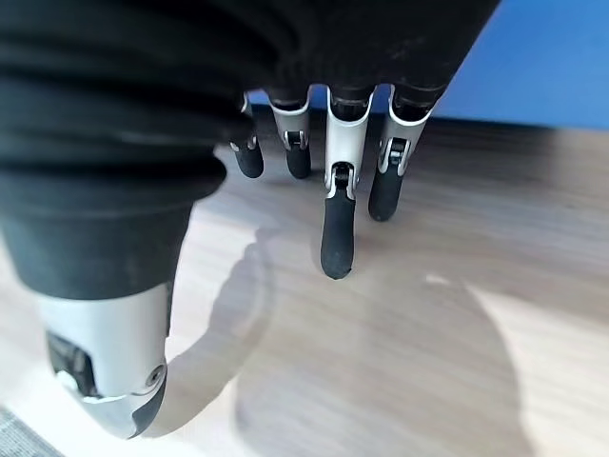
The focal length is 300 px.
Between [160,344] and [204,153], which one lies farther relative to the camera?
[160,344]

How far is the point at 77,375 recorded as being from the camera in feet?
0.24

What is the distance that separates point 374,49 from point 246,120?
36 mm

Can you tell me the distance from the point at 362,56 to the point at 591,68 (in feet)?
0.32

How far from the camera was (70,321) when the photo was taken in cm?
6.5

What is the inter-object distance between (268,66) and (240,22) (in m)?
0.02

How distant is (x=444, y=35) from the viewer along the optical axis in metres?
0.07

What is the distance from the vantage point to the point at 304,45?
6.5cm

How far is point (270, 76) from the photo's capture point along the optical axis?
68mm

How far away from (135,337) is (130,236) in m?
0.03

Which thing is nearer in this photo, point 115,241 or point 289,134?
point 115,241

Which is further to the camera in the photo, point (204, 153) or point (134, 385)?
point (134, 385)

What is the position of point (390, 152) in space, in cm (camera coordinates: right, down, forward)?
(5.1, -4.5, 15.1)

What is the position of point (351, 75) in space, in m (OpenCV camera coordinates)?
(0.018, -0.047, 0.085)

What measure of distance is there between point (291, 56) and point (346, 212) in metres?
0.09

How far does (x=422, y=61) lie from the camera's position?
0.08 m

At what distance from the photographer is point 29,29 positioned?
3.7cm

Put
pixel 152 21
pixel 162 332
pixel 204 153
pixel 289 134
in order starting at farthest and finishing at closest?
pixel 289 134 → pixel 162 332 → pixel 204 153 → pixel 152 21

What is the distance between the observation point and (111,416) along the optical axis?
0.09 meters

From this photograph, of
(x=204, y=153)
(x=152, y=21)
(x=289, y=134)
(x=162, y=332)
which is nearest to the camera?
(x=152, y=21)

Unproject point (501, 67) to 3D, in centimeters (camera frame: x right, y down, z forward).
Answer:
(8.2, -6.7, 11.4)

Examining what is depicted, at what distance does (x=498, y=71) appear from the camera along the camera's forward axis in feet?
0.38

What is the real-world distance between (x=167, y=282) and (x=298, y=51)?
0.06 m
